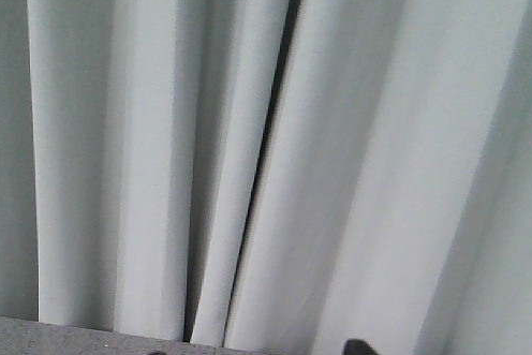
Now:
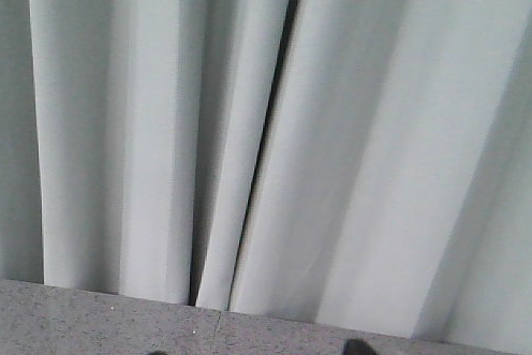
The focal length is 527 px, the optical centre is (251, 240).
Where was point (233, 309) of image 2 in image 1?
[228, 345]
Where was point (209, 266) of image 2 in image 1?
[204, 302]
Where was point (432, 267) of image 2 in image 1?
[426, 302]
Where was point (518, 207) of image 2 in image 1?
[508, 242]
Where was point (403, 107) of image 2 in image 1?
[393, 146]
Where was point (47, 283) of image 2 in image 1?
[42, 320]
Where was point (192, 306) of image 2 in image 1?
[187, 342]
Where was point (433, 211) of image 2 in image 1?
[425, 247]
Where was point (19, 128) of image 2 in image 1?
[17, 167]
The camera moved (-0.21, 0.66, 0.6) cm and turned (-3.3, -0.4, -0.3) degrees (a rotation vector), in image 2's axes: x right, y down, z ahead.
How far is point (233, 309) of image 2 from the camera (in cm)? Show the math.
Match in image 1: (228, 345)
Lens distortion: small
With the camera's turn undone = (228, 345) rotated by (3.3, 0.4, 0.3) degrees = (231, 314)
Parallax in y = 314 - 309 = 5 px, too small to triangulate
Depth: about 67.5 cm
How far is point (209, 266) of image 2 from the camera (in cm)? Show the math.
Match in image 1: (204, 302)
Lens distortion: small
With the camera's turn undone = (204, 302) rotated by (3.3, 0.4, 0.3) degrees = (208, 271)
Parallax in y = 271 - 266 = 5 px, too small to triangulate
Depth: about 64.8 cm
